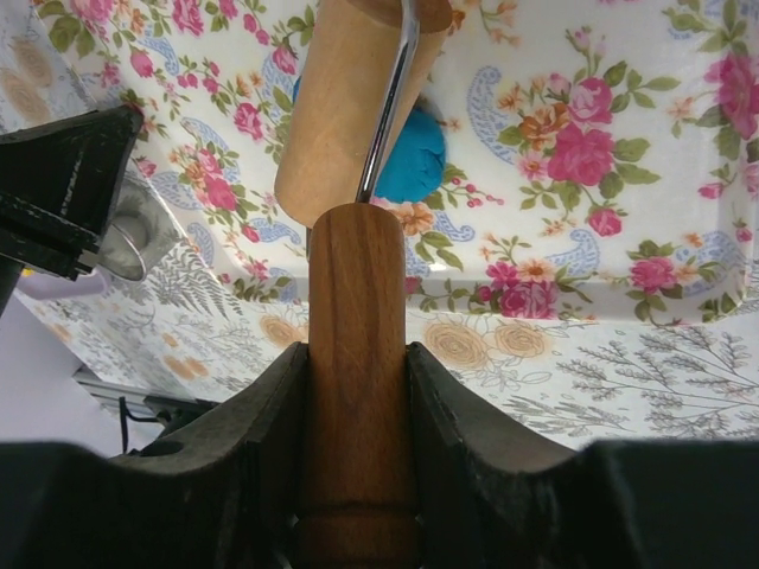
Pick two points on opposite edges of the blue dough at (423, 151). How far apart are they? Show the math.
True size ≈ 3.8 cm
Opposite edges: (400, 202), (437, 122)
Size in the image = sqrt((437 - 400)^2 + (202 - 122)^2) = 88 px
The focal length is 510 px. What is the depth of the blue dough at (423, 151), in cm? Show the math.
Distance from the camera = focal length * true size / size in the image = 510 * 3.8 / 88 = 22.0 cm
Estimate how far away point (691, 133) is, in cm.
17.1
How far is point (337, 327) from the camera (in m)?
0.126
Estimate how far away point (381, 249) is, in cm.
13.9
